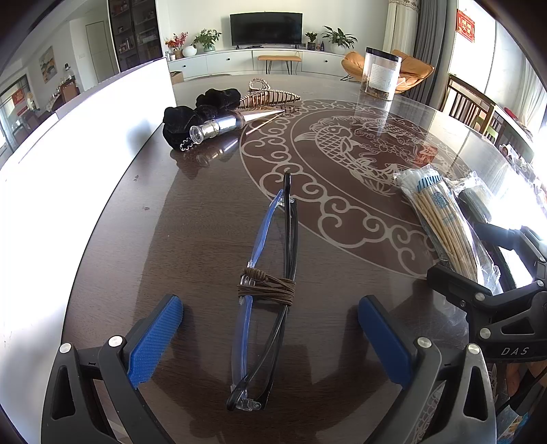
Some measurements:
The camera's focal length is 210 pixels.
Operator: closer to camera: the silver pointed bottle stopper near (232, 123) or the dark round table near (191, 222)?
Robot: the dark round table
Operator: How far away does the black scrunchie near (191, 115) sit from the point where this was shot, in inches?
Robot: about 8.1 in
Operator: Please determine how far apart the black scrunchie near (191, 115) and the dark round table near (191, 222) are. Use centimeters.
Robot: about 13.8 cm
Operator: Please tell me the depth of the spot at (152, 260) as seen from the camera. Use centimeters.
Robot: about 14.6 cm
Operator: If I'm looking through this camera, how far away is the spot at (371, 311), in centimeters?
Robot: about 10.0 cm
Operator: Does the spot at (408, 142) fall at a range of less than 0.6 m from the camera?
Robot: yep
